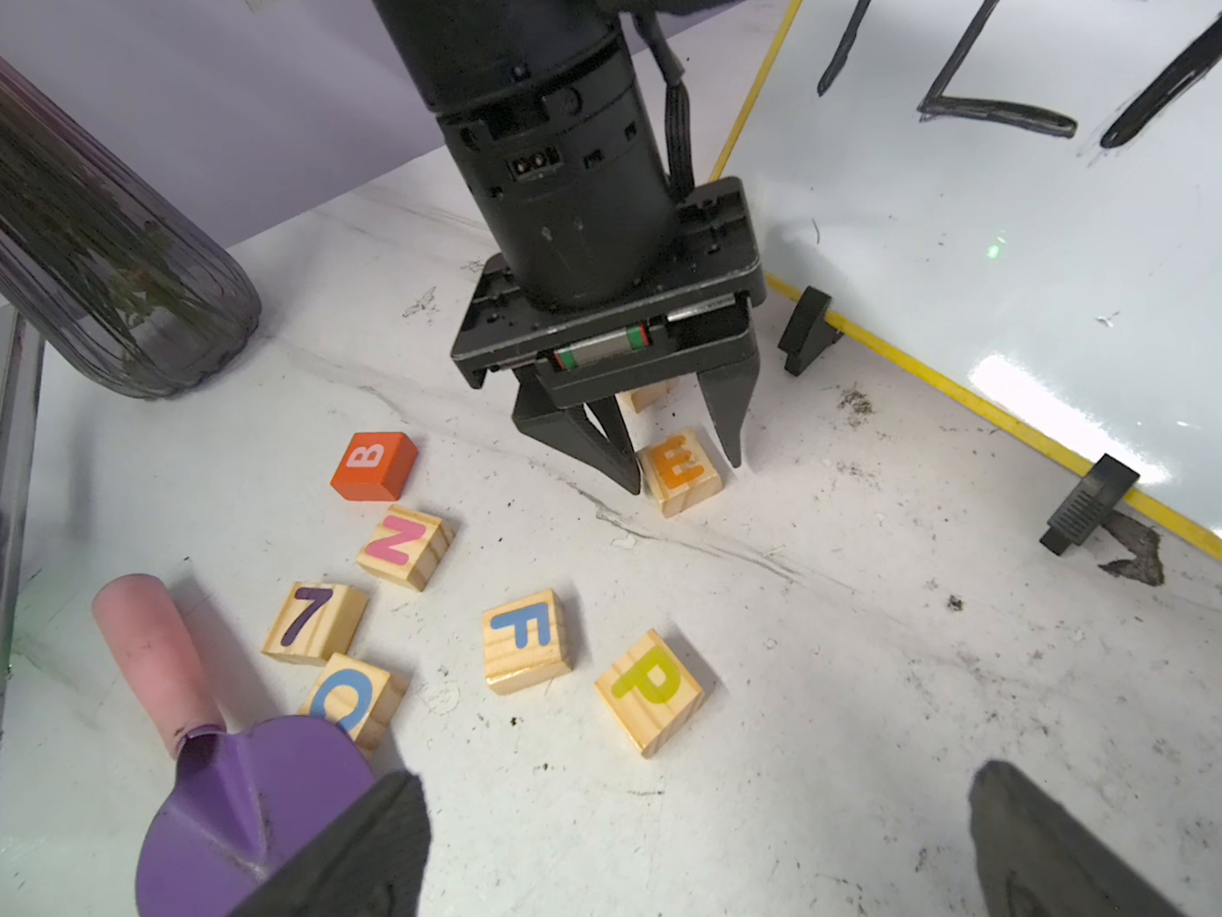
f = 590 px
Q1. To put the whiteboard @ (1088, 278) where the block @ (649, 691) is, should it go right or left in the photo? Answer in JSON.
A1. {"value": "left"}

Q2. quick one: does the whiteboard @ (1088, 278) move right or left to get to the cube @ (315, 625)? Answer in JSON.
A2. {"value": "left"}

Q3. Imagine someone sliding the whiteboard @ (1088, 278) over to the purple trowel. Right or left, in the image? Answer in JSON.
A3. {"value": "left"}

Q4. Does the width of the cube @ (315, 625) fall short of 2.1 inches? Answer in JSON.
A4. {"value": true}

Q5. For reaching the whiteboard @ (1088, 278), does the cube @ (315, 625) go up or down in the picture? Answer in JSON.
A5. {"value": "up"}

